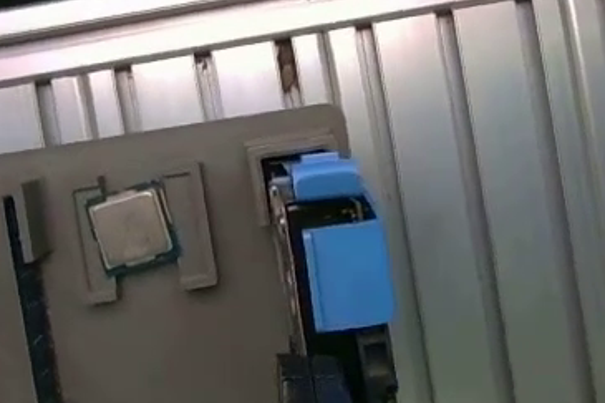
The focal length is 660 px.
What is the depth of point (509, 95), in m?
0.321
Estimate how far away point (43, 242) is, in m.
0.304
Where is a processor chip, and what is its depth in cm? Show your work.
Position in the image: (131, 223)
Edge pixels: (121, 193), (143, 265)
Apparent size = √((143 − 121)² + (265 − 193)²) = 75 px
Actual size ≈ 3.5 cm
Depth = focal length × actual size / apparent size = 660 × 3.5 / 75 = 30.8 cm
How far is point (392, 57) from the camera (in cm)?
32.1
